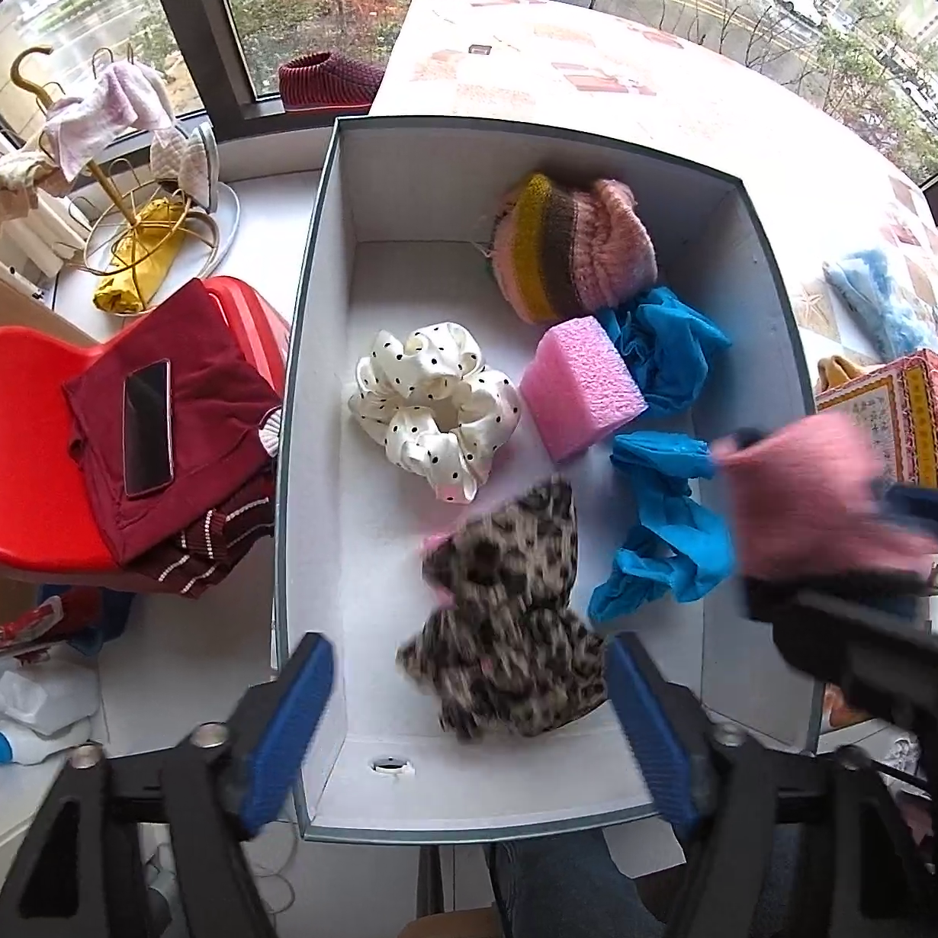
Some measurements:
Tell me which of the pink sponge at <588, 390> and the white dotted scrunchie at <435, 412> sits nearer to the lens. The pink sponge
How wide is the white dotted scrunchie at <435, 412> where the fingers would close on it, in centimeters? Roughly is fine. 7 cm
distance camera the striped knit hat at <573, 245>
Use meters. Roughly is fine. 0.19 m
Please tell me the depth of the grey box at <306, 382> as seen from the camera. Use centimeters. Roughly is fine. 15 cm
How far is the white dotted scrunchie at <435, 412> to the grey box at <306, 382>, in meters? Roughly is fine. 0.07 m
